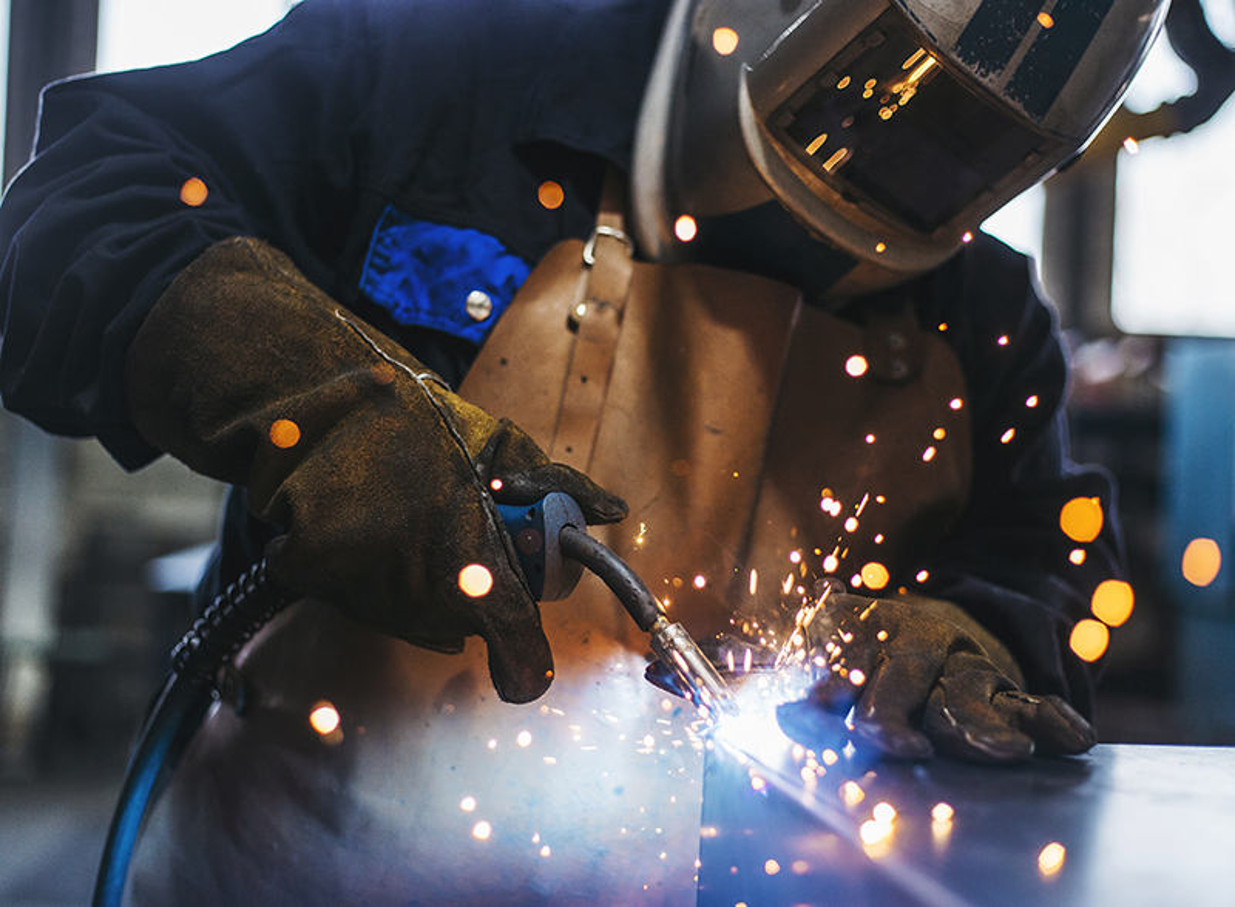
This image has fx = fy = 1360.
Say the depth of the leather welding glove @ (349, 456). Use centimetres. No need to be exact. Just the number.

69

distance camera the apron strap @ (596, 329)
Use centimetres. No need to be exact. Just the number.

85

Say which is more distant from the camera: the welding torch @ (562, 572) or the point at (616, 413).

point at (616, 413)

is the point at (230, 461) more distant from the lens than the point at (1076, 550)

no

From where this photo was taken, how far away is the helmet visor, in centimetres? No need to be exact. Just the number.

79

Depth of the point at (585, 719) from the viewer, in centimetres? No need to be exact. Just the number.

76

